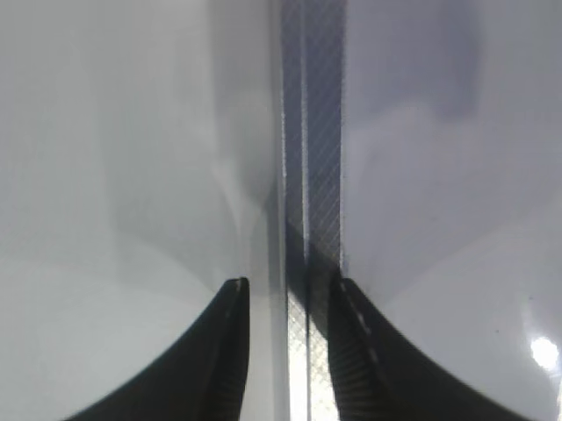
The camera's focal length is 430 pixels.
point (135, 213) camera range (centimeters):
11.8
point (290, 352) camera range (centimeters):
12.4
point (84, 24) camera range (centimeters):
10.5
